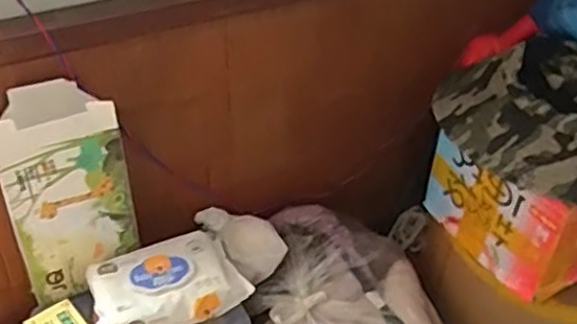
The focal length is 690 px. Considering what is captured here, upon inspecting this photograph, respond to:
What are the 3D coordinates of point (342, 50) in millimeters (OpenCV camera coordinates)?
(83, -174, 1086)

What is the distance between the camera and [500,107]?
0.943 metres

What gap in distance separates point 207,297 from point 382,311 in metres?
0.259

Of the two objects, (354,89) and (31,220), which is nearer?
(31,220)

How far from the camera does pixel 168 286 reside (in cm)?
94.5

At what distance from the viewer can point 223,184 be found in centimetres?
113.0

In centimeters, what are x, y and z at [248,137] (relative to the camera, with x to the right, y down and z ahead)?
(-6.5, -3.9, 110.1)

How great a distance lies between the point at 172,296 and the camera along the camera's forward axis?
3.073ft

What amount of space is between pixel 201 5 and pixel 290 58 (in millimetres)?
175

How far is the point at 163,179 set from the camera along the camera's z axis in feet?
3.548

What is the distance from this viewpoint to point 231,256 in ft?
3.470

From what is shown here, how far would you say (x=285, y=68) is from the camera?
1.059 metres

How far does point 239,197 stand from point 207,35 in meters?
0.300

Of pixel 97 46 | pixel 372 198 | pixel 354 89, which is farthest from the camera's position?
pixel 372 198

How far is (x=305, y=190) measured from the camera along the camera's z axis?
3.897ft

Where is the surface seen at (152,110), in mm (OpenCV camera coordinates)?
(-202, -77, 1010)

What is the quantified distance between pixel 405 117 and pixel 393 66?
10.2cm

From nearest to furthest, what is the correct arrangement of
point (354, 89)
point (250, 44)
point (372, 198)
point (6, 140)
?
point (6, 140) < point (250, 44) < point (354, 89) < point (372, 198)

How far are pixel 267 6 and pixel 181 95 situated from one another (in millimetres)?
180

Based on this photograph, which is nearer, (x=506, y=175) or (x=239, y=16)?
(x=506, y=175)

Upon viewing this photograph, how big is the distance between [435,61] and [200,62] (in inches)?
16.27

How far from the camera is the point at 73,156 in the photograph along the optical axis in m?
0.884
